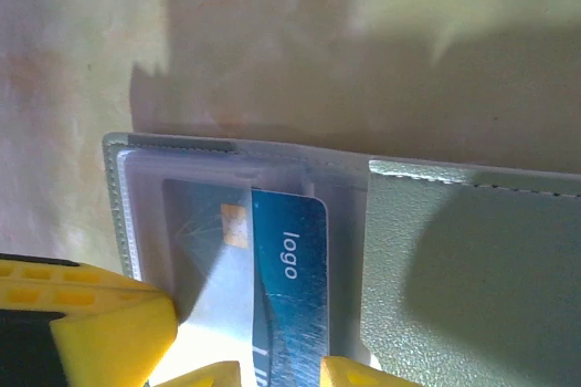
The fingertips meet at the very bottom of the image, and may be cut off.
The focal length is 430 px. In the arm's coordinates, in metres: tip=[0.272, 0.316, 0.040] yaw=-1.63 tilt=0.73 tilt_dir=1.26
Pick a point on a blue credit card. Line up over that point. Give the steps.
Blue credit card: at (292, 275)
Spot straight below the gripper: (318, 351)
Gap right in the picture ≈ -0.006 m
Gap up in the picture ≈ 0.019 m
Picture right, in the arm's axes = (cos(yaw), sin(yaw)) = (cos(-1.63), sin(-1.63)) = (-0.059, -0.998)
Picture up, in the arm's axes = (-sin(yaw), cos(yaw)) = (0.998, -0.059)
Move = gap right * picture right + gap up * picture up = -0.006 * (-0.059, -0.998) + 0.019 * (0.998, -0.059) = (0.019, 0.005) m
New position = tip + move = (0.272, 0.316) + (0.019, 0.005) = (0.291, 0.321) m
Length of the move = sqrt(0.019^2 + 0.005^2) = 0.01965 m
Lined up before moving (within 0.02 m)? 0.01965 < 0.02, so yes
